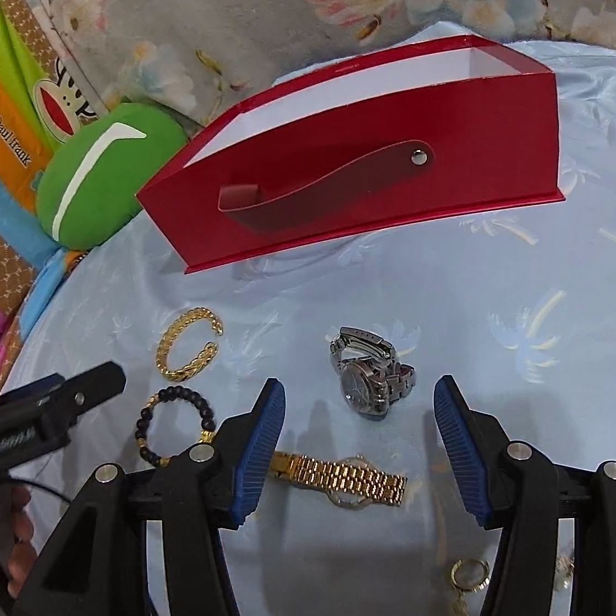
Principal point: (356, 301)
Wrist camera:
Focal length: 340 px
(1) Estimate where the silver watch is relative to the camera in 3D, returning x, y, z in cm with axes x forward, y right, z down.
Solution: (14.2, 0.6, 3.3)
